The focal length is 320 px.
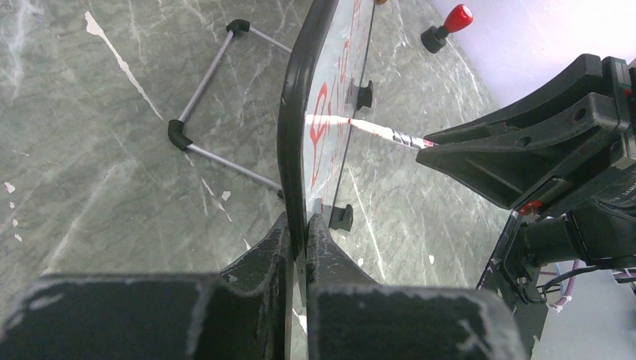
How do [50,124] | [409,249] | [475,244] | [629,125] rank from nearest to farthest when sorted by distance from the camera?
[629,125], [50,124], [409,249], [475,244]

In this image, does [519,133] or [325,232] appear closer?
[325,232]

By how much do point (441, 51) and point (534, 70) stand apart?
0.207m

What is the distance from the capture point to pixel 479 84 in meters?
0.620

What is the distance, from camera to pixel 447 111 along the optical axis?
0.508m

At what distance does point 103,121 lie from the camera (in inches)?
8.92

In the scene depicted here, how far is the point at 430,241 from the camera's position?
1.239 feet

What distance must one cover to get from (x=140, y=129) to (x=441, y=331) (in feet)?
0.846

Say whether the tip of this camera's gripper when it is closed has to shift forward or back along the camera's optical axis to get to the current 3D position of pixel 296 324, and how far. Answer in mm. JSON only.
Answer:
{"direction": "back", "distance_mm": 99}

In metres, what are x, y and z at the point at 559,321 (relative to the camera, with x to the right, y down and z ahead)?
(0.361, 0.207, 0.475)

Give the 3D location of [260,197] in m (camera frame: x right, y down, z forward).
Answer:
(-0.048, 0.013, 0.275)

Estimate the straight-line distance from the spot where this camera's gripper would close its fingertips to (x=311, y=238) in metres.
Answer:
0.039

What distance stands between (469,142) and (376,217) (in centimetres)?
13.6

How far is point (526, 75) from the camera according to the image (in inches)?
25.02

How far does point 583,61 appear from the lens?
191mm

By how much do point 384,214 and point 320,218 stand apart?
0.742 ft

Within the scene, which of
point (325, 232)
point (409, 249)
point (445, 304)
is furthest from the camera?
point (409, 249)

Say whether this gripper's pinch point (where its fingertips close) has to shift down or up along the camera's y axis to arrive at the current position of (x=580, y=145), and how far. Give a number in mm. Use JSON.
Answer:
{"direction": "up", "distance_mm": 38}

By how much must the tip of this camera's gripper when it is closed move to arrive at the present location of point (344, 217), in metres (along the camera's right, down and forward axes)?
(0.031, 0.014, 0.145)

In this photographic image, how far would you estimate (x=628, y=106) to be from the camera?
0.174 metres

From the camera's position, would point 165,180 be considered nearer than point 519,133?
No

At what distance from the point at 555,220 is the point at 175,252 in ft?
1.602

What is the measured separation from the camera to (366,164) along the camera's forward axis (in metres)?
0.362

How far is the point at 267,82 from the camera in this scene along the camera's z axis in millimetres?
323

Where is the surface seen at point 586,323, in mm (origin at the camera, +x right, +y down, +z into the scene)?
(440, 231, 522)

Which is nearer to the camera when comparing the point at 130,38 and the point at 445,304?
the point at 445,304

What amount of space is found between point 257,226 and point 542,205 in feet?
0.701
